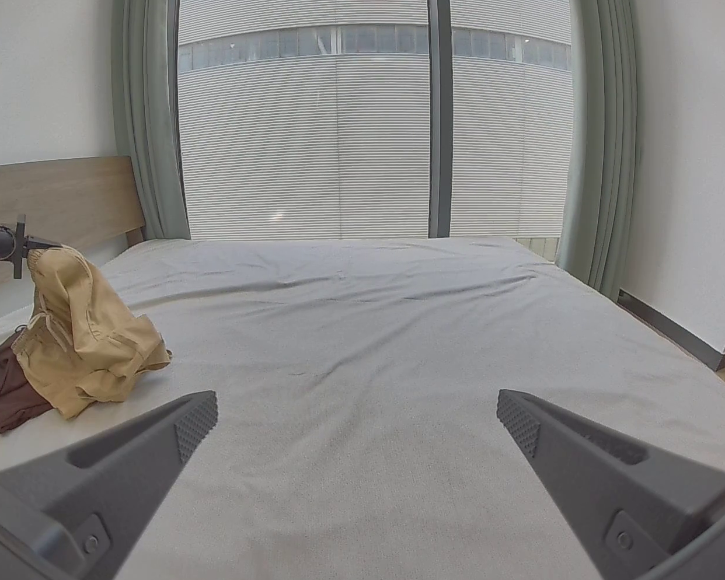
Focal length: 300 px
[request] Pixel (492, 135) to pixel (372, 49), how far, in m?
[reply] 0.751
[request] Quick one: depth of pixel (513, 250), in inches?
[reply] 49.2
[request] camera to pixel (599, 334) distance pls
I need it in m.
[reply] 0.618
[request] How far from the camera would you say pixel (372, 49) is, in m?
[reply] 1.224
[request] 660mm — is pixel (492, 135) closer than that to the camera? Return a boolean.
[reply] False
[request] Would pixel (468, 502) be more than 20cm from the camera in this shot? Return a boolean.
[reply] True
